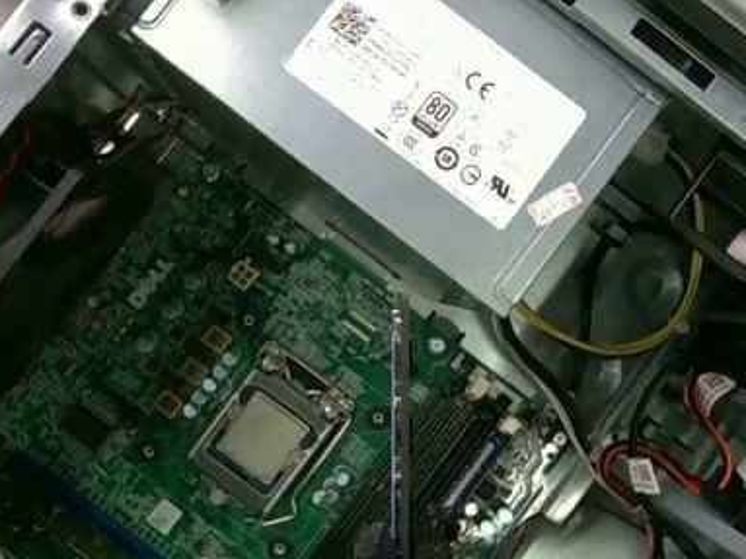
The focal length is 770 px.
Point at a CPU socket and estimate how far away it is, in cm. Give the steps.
Location: (271, 431)
Edge pixels: (226, 492), (305, 392)
Apparent size = √((305 − 226)² + (492 − 392)²) = 127 px
Actual size ≈ 5.7 cm
Distance = focal length × actual size / apparent size = 770 × 5.7 / 127 = 34.6 cm
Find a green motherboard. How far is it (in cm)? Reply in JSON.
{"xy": [182, 447], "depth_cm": 35.3}
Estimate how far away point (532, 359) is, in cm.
36.3
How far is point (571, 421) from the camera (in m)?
0.357
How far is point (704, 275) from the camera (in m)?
0.374
